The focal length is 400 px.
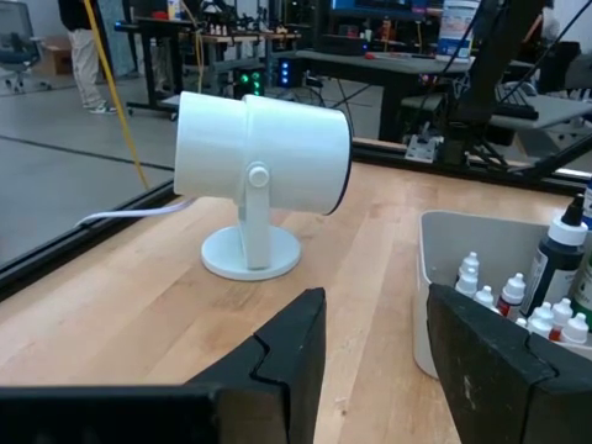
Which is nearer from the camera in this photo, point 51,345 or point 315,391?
point 315,391

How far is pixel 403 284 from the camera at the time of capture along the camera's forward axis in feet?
1.257

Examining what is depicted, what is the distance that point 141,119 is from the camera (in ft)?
12.821

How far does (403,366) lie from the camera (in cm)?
28.6

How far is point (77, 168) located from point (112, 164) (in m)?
0.215

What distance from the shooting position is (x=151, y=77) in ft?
11.932

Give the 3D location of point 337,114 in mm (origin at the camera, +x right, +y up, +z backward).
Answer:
(39, 101, -373)

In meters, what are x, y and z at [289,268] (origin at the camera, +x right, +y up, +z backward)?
(-0.006, -0.046, -0.399)

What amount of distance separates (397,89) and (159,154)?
7.496ft

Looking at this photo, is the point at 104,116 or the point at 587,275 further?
the point at 104,116

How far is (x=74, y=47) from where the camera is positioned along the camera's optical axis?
3.587 metres

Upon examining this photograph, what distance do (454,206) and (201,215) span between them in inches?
13.96

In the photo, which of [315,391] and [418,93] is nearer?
[315,391]

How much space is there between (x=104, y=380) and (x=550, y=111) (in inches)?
45.93

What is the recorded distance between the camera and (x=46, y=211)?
2.225 metres

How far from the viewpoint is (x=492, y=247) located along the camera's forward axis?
1.166ft

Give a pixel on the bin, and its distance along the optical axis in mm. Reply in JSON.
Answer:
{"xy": [442, 253], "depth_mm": 373}

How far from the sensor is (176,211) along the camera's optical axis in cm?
50.9
